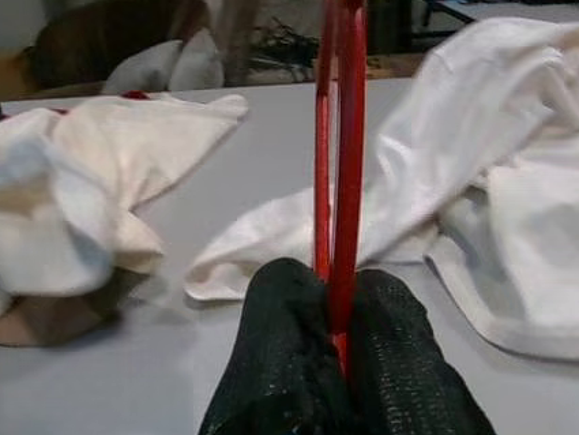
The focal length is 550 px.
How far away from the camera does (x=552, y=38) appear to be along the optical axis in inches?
15.12

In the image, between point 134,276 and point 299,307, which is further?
point 134,276

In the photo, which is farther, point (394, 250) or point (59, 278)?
point (394, 250)

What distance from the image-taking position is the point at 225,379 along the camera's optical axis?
0.222 feet

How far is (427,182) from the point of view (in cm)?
36.8

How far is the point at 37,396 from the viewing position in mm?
277

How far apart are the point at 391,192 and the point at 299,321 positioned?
0.30 m

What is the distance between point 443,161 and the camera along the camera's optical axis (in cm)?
37.3

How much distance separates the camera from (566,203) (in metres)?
0.31

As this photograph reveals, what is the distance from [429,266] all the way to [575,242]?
0.293 feet

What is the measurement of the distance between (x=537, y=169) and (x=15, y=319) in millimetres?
330

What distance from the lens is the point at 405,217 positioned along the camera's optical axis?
35.7cm

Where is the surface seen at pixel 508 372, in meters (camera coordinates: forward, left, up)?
(0.274, -0.109, -0.078)

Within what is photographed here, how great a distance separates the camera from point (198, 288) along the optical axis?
1.067ft

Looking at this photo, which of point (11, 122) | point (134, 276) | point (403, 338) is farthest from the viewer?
point (11, 122)

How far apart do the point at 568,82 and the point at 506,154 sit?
70mm

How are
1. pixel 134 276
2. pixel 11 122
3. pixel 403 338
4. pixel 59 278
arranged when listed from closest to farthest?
1. pixel 403 338
2. pixel 59 278
3. pixel 134 276
4. pixel 11 122

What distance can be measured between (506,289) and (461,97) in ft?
0.48

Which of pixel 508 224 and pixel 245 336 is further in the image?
pixel 508 224

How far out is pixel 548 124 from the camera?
1.220 feet

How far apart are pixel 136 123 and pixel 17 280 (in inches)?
14.44

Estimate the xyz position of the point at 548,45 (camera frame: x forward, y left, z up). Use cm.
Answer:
(38.3, -17.6, 11.6)

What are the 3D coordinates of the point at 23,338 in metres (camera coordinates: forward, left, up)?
(0.308, 0.151, -0.069)
